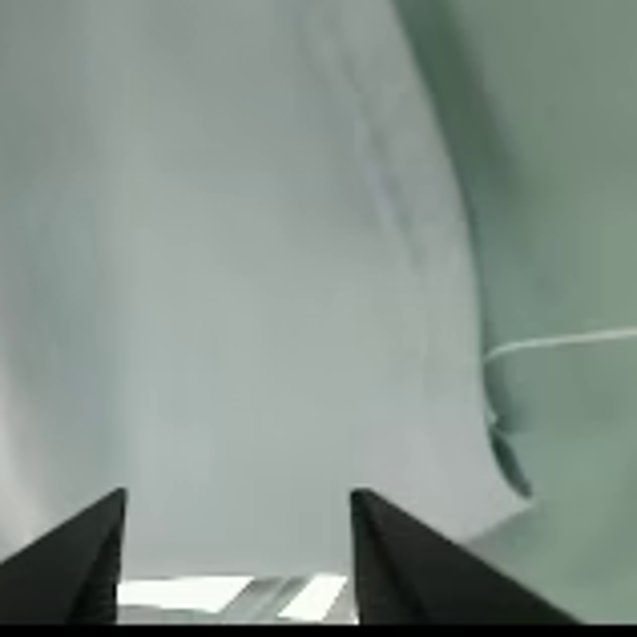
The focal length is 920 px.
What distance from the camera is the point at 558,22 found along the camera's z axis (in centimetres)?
19.5

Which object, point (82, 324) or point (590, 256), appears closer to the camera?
point (590, 256)

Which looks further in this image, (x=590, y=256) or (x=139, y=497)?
(x=139, y=497)

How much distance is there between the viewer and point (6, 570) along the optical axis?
14.4 cm

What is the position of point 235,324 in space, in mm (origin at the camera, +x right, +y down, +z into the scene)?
(-24, 2, 262)

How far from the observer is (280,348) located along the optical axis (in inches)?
10.12

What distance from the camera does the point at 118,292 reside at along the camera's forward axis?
0.277 m

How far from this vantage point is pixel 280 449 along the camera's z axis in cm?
26.8

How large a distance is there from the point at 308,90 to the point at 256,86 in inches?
0.58

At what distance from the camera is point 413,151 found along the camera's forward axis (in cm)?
21.9

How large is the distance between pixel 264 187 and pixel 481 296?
0.205ft

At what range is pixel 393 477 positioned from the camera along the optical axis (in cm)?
25.3

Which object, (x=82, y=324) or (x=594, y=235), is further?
(x=82, y=324)

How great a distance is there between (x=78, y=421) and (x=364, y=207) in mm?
134

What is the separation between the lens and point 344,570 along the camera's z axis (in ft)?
0.888

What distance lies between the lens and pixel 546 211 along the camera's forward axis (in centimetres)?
21.0

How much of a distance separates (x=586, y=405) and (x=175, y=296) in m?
0.117

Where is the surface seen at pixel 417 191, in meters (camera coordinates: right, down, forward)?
(0.023, -0.030, 0.223)

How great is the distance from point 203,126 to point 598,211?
0.102 metres

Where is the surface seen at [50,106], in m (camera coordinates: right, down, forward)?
(-0.078, -0.062, 0.265)

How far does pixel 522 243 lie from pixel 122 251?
0.118 m
